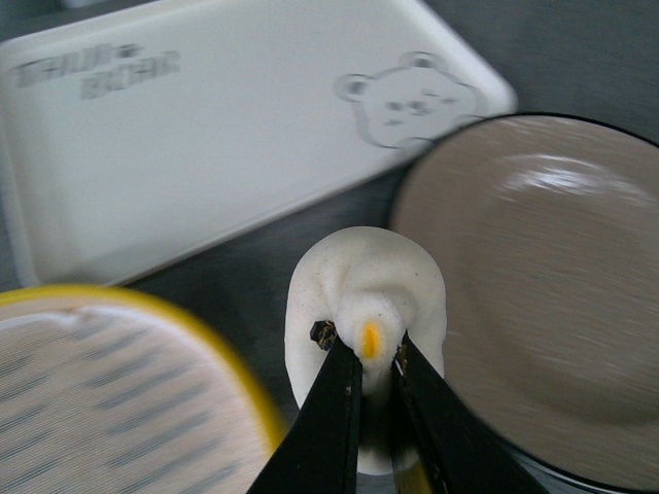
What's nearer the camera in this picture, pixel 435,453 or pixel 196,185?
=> pixel 435,453
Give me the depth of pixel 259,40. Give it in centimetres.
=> around 38.2 centimetres
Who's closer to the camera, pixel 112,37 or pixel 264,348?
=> pixel 264,348
